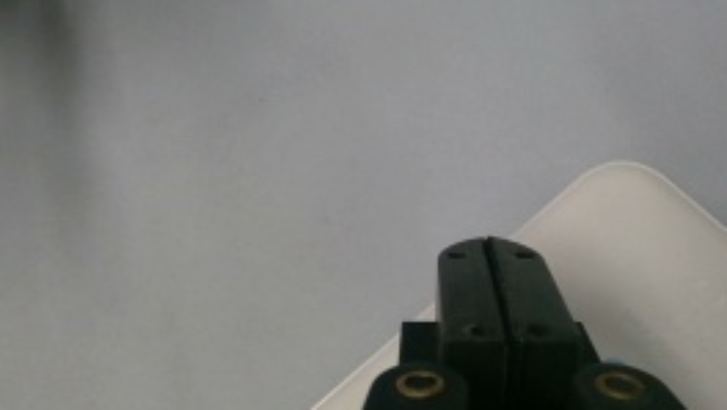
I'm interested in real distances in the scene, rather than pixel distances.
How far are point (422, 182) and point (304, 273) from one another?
0.137 feet

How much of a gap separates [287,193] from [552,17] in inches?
3.71

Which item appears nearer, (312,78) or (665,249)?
(665,249)

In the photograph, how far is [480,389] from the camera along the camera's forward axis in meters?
0.073

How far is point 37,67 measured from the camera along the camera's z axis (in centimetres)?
24.7

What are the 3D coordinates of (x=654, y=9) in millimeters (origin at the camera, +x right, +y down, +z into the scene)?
(82, -55, 165)

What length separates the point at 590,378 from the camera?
0.067 meters

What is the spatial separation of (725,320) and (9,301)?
20.8cm

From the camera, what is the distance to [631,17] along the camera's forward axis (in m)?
0.166

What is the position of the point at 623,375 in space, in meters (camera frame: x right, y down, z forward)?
(0.031, 0.020, 0.067)

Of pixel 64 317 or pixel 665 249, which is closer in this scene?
pixel 665 249

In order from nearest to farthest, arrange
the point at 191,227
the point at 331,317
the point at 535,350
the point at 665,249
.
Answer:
the point at 535,350, the point at 665,249, the point at 331,317, the point at 191,227

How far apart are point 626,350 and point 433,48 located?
0.113 meters

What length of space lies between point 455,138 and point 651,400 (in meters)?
0.116

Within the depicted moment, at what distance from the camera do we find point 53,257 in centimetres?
20.5

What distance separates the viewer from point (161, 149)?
0.682 ft

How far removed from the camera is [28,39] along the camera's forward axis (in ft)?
0.842

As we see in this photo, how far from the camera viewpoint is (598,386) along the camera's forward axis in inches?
2.58

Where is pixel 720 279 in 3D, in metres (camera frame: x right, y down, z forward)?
(0.067, 0.014, 0.105)

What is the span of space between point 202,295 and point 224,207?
28 mm

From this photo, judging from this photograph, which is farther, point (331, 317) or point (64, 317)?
point (64, 317)

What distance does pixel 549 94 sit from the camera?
166mm

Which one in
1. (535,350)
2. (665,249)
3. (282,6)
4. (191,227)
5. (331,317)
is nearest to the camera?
(535,350)
